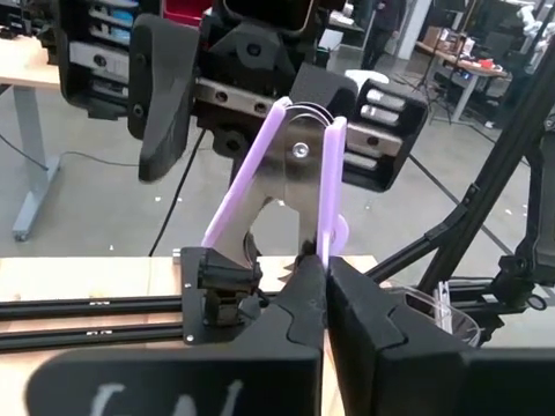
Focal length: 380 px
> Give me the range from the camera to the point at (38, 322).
Roughly 0.547m from the viewpoint.
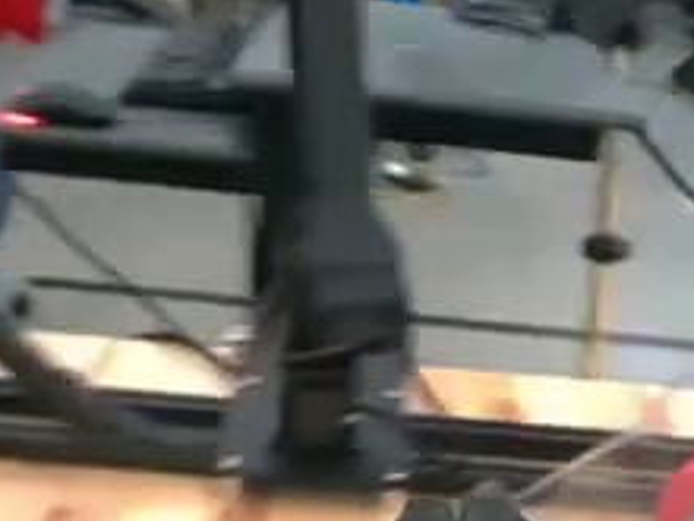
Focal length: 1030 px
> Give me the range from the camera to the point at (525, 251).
Roughly 3.523m from the viewpoint.
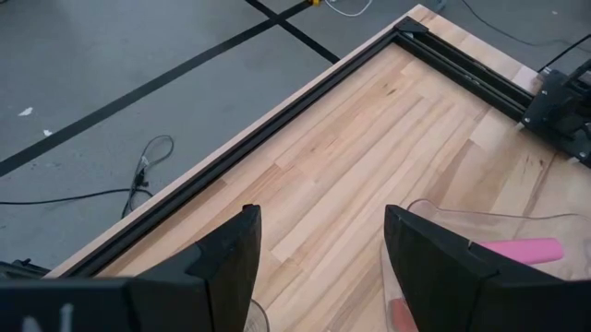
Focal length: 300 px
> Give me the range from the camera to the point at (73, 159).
Roughly 1.331m from the viewpoint.
